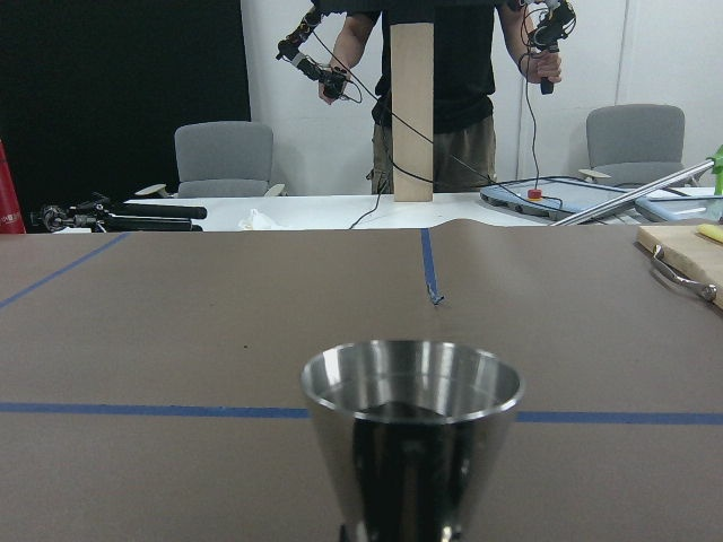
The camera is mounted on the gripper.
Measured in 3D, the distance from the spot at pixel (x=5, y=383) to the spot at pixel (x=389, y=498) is 31.3 cm.
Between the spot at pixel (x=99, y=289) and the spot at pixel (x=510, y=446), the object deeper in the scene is the spot at pixel (x=99, y=289).
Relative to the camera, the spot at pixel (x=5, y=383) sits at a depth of 36.4 cm.
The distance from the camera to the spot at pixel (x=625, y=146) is 228.3 cm.
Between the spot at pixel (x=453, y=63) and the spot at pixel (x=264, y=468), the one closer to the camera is the spot at pixel (x=264, y=468).
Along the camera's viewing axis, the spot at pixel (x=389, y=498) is 18.7 cm out.
